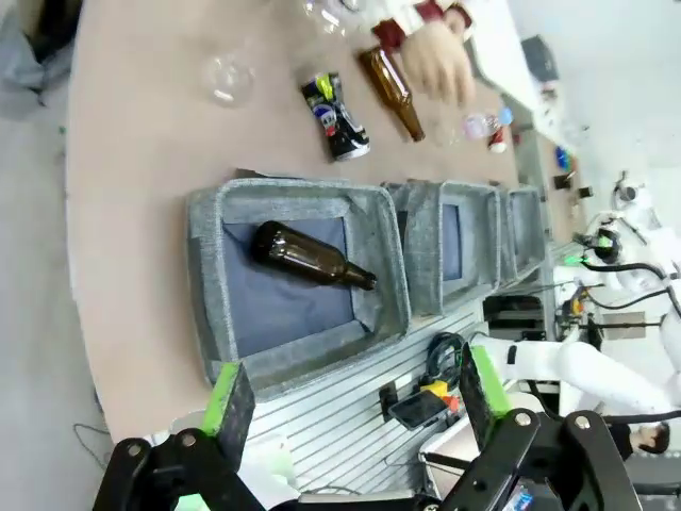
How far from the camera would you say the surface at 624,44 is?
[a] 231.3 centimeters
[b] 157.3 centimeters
a

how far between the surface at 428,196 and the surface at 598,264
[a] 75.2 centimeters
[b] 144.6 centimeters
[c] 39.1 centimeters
a

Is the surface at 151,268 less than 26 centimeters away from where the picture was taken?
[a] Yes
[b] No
b

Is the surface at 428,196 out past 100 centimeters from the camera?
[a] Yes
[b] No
b

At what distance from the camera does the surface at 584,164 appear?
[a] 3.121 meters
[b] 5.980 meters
a

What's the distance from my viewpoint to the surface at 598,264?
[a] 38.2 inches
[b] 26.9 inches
a

